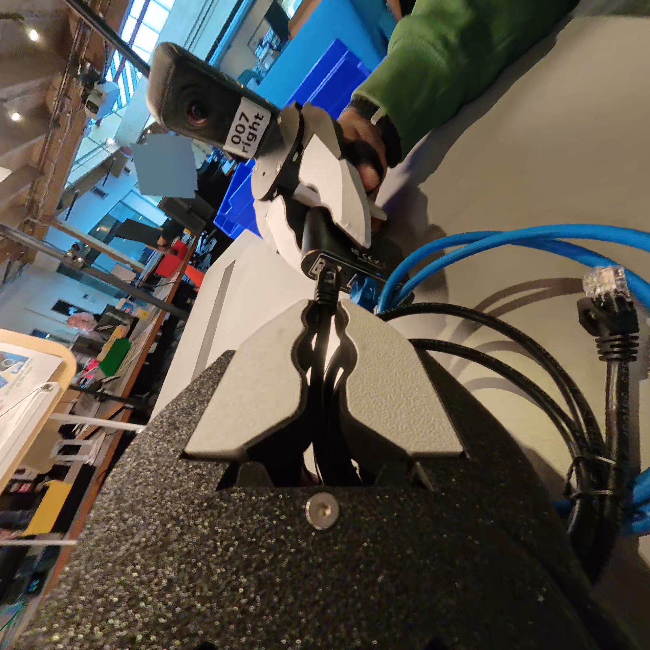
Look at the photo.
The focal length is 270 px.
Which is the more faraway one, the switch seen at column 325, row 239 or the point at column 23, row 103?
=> point at column 23, row 103
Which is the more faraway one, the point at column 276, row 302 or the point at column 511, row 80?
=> point at column 276, row 302
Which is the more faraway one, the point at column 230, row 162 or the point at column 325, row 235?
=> point at column 230, row 162
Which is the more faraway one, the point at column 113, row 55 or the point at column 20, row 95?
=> point at column 113, row 55
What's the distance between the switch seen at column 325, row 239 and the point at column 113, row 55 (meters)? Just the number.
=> 7.34
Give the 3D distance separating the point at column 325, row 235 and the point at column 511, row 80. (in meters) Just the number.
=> 0.26
